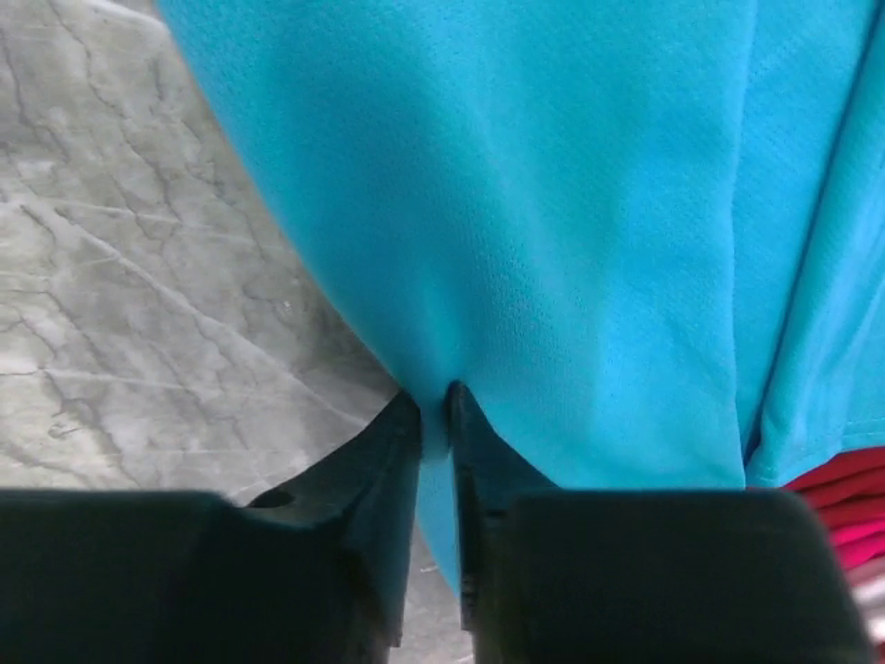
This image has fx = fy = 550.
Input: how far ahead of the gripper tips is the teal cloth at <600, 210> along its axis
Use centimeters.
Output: Approx. 2.2 centimeters.
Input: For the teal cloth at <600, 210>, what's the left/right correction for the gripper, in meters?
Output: Roughly 0.040 meters to the right for the teal cloth at <600, 210>.
